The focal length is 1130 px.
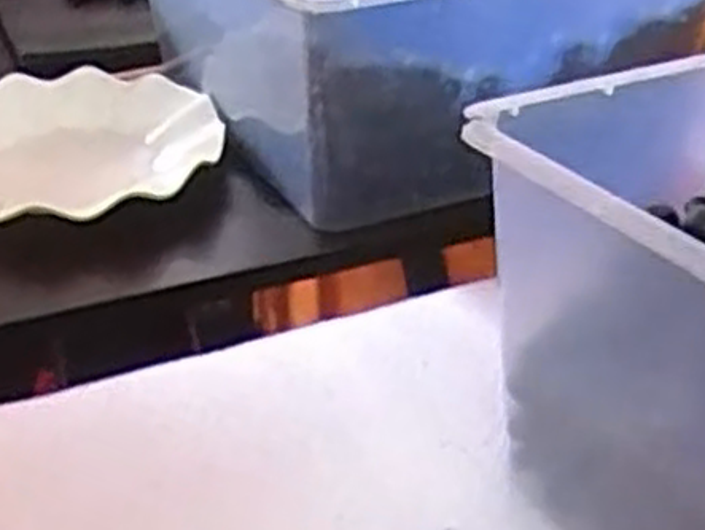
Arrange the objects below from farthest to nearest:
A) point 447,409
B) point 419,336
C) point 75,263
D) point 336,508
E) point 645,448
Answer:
point 75,263
point 419,336
point 447,409
point 336,508
point 645,448

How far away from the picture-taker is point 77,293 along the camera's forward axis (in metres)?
0.573

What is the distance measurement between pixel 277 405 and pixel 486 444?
88mm

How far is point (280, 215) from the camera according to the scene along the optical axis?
643 mm

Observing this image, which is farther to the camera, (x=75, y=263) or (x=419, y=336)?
(x=75, y=263)

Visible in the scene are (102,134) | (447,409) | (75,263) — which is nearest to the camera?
(447,409)

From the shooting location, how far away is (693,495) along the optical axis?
36.2 cm

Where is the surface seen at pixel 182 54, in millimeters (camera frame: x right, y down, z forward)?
(-116, -143, 757)

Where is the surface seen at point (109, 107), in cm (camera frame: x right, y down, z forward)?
(-15.6, -10.1, 71.1)

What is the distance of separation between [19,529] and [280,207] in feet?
0.918

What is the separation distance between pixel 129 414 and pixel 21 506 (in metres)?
0.063

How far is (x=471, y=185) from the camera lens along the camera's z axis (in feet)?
2.105

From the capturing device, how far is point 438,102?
604mm

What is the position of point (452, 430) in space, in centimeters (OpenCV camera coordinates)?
(4.1, 6.8, 46.8)

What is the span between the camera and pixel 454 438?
1.520ft

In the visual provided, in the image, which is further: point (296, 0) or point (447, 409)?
point (296, 0)

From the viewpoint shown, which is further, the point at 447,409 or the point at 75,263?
the point at 75,263

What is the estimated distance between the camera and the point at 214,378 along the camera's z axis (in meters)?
0.487

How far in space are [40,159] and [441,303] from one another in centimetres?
26.6

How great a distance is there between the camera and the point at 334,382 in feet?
1.620

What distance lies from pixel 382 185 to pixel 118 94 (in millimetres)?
205

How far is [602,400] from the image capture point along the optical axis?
0.387 m

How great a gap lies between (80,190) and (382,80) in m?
0.180
